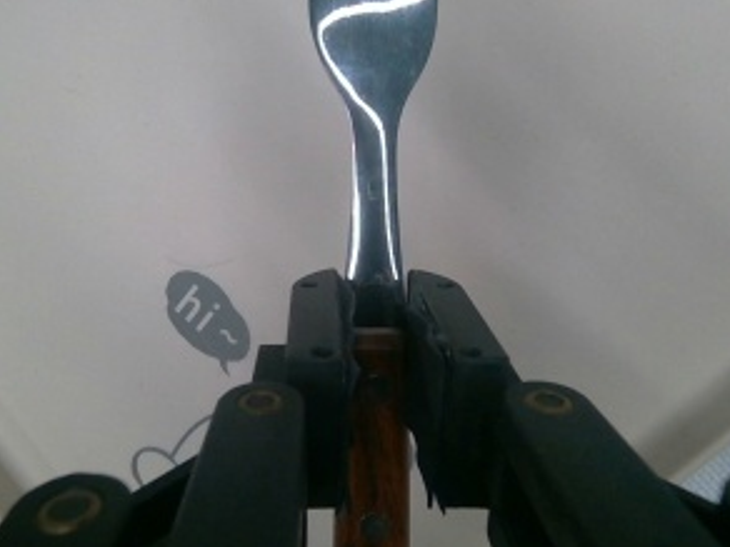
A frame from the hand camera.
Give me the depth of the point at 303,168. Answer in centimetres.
16.0 centimetres or so.
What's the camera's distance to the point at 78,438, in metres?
Around 0.161 metres.
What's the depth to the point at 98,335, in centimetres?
Depth: 16.2 centimetres.
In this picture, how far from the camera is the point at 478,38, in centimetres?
Around 15.8 centimetres.
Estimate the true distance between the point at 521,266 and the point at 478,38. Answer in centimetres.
Around 6.6 centimetres, point to point.
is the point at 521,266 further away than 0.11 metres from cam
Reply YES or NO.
YES
